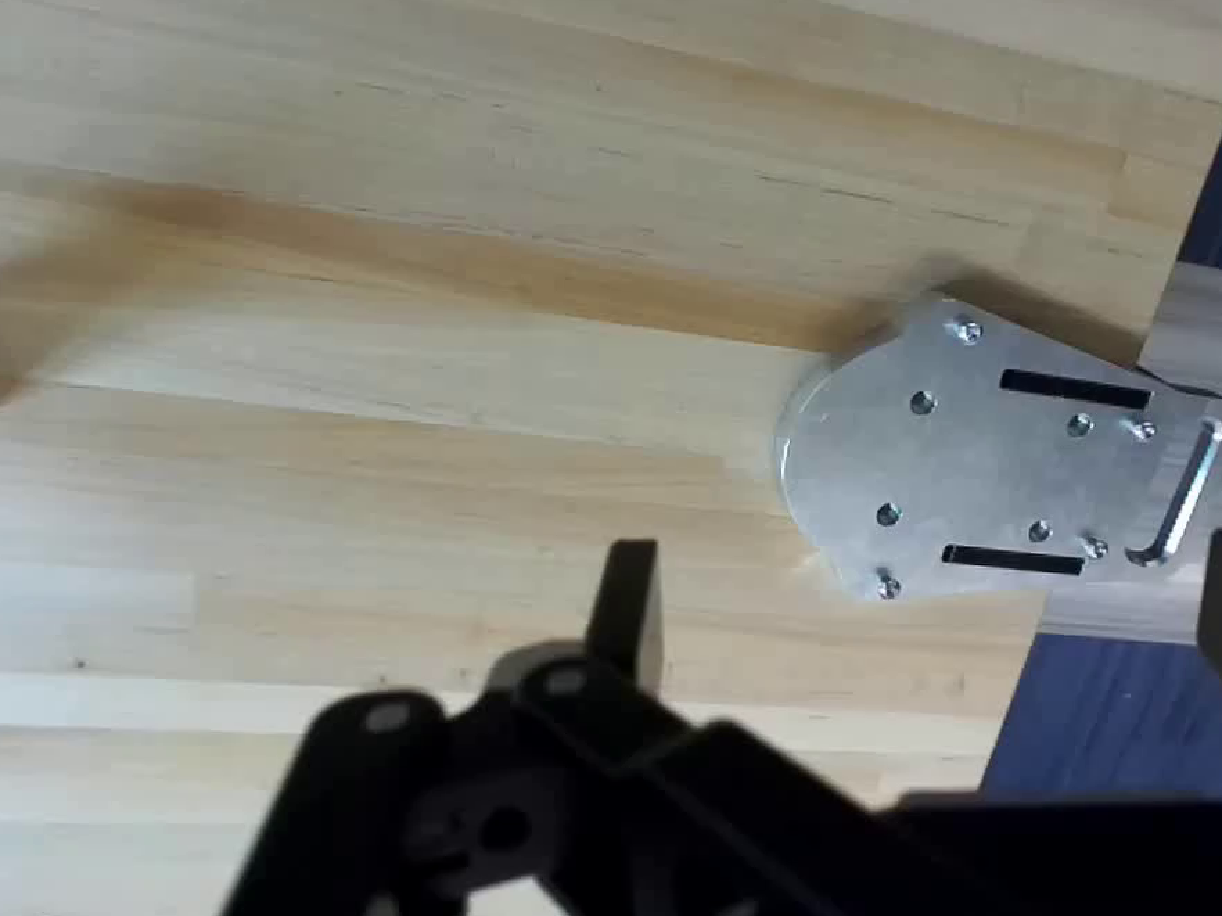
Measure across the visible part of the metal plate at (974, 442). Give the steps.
Actual size ≈ 16.5 cm
Opposite edges: (949, 593), (1044, 337)
Size in the image = √((1044 - 949)² + (593 - 337)²) = 273 px
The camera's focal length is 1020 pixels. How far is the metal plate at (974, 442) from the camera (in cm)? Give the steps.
Depth = focal length × actual size / size in the image = 1020 × 16.5 / 273 = 61.6 cm
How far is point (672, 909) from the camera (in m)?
0.10
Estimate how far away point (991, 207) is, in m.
0.54
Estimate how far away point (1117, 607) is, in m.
1.76
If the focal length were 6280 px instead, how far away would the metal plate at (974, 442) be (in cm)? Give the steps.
Depth = focal length × actual size / size in the image = 6280 × 16.5 / 273 = 379.6 cm
